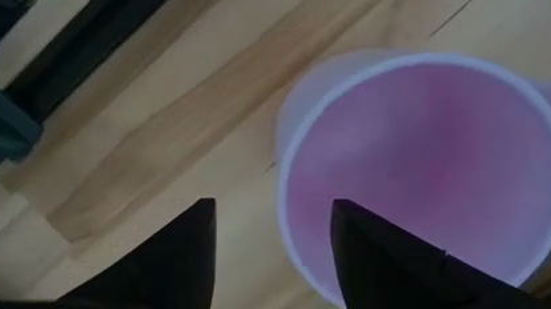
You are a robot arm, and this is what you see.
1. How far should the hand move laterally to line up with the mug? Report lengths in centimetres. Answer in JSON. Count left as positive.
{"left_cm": -7.0}
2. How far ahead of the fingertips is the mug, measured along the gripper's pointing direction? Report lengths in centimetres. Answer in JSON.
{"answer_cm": 8.9}
